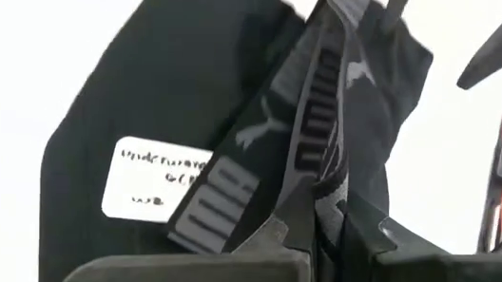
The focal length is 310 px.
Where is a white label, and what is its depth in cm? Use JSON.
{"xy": [155, 166], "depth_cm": 15.2}
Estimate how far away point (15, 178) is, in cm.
12.6
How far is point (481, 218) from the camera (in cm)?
29.6
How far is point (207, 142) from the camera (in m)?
0.166
